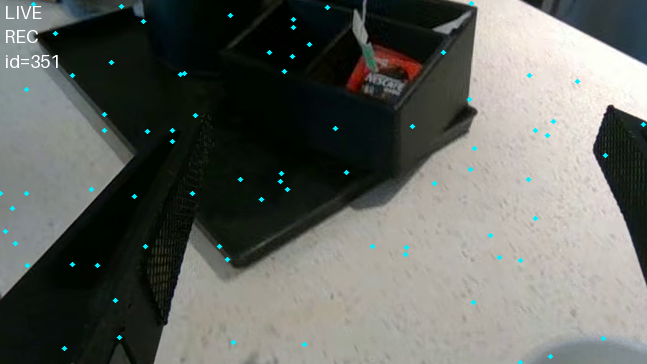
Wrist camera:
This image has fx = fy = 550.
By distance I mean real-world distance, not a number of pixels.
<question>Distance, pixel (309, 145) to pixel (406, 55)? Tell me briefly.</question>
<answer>The straight-line distance between pixel (309, 145) and pixel (406, 55) is 10.2 cm.</answer>
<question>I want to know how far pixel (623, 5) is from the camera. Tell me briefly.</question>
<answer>In camera coordinates, pixel (623, 5) has a depth of 150.8 cm.</answer>
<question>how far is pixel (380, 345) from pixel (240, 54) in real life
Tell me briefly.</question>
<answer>Straight-line distance, pixel (240, 54) to pixel (380, 345): 24.0 cm.</answer>
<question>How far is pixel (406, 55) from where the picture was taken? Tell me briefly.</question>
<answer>The photo places pixel (406, 55) at a depth of 41.1 cm.</answer>
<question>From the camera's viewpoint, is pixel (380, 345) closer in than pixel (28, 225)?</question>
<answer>Yes</answer>
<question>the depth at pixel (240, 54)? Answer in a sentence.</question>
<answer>The distance between the camera and pixel (240, 54) comes out to 42.2 cm.</answer>
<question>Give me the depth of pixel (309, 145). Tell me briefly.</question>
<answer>The camera is separated from pixel (309, 145) by 42.1 cm.</answer>
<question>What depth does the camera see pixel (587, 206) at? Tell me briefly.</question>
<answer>From the lens, pixel (587, 206) is about 38.8 cm away.</answer>
